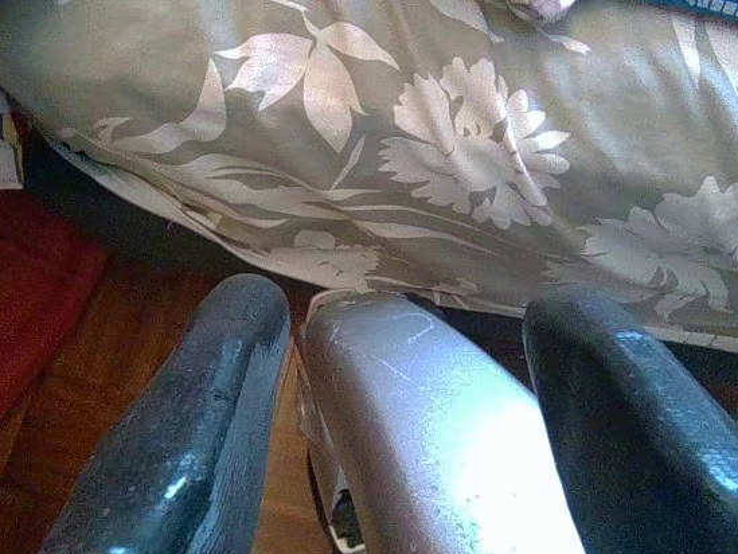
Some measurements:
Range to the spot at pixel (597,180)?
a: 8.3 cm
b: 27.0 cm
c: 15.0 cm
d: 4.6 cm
b
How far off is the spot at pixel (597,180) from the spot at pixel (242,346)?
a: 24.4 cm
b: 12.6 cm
a
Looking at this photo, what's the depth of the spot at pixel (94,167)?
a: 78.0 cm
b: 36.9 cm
b
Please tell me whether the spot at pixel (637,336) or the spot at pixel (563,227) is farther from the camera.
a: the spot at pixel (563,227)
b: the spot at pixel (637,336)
a
